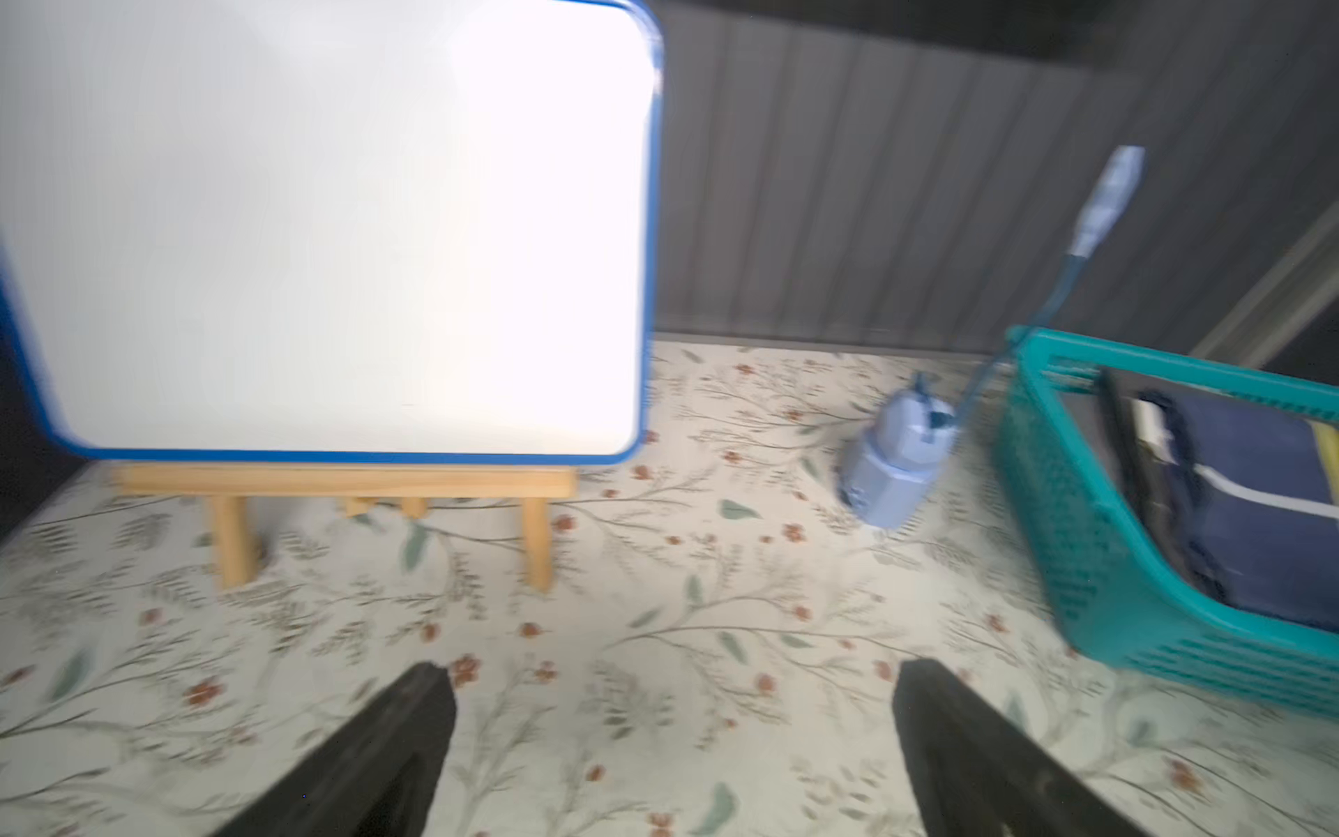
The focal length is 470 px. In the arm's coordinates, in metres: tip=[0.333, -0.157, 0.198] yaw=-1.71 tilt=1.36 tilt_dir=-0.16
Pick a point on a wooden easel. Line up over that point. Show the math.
Wooden easel: pixel (220, 480)
Where the gripper would land: below the image
Gap right in the image: about -0.223 m
Gap up in the image: about 0.126 m
Image right, in the arm's axes = (cos(yaw), sin(yaw)) = (cos(-1.71), sin(-1.71)) = (-0.139, -0.990)
Image up, in the arm's axes = (-sin(yaw), cos(yaw)) = (0.990, -0.139)
Move = gap right * image right + gap up * image up = -0.223 * (-0.139, -0.990) + 0.126 * (0.990, -0.139) = (0.156, 0.203) m
Target = tip + move = (0.333, -0.157) + (0.156, 0.203) = (0.489, 0.046) m
Length of the move = sqrt(0.156^2 + 0.203^2) = 0.256 m
Lined up to begin with (within 0.02 m)? 0.256 >= 0.02, so no
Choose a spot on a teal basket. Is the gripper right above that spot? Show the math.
Teal basket: pixel (1132, 614)
Where the gripper would land: below the image
Gap right in the image: about 0.276 m
Gap up in the image: about 0.096 m
Image right, in the arm's axes = (cos(yaw), sin(yaw)) = (cos(-1.71), sin(-1.71)) = (-0.139, -0.990)
Image up, in the arm's axes = (-sin(yaw), cos(yaw)) = (0.990, -0.139)
Move = gap right * image right + gap up * image up = 0.276 * (-0.139, -0.990) + 0.096 * (0.990, -0.139) = (0.057, -0.287) m
Target = tip + move = (0.333, -0.157) + (0.057, -0.287) = (0.390, -0.444) m
Length of the move = sqrt(0.057^2 + (-0.287)^2) = 0.293 m
Lined up (within 0.02 m)? 0.293 >= 0.02, so no
